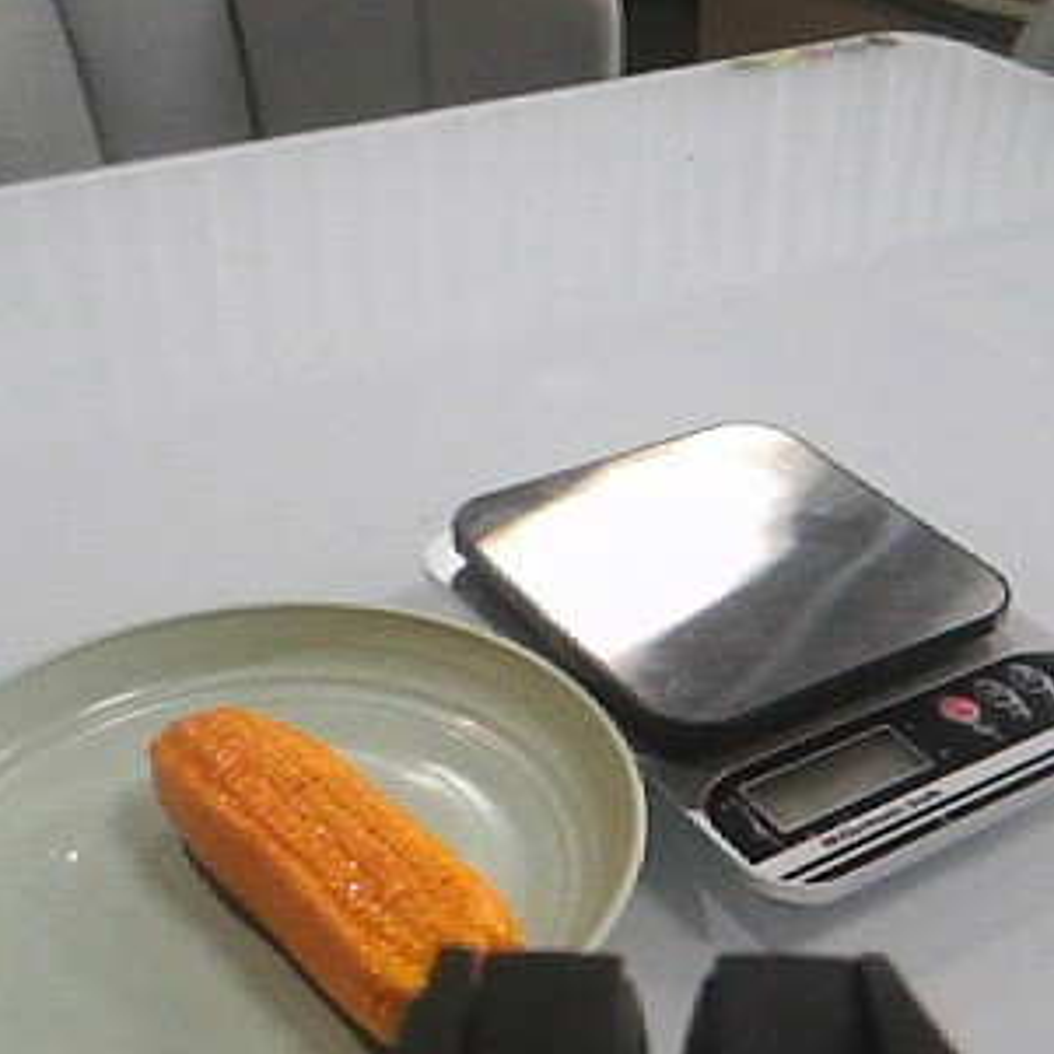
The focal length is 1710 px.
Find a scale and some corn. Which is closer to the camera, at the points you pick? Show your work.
Scale: pixel (824, 681), depth ~ 48.8 cm
Corn: pixel (334, 870), depth ~ 40.5 cm
Depths: 40.5 < 48.8
Closer to the camera: corn
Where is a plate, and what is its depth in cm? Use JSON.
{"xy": [40, 926], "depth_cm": 43.4}
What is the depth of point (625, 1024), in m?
0.103
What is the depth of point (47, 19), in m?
1.087
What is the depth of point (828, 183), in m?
0.919
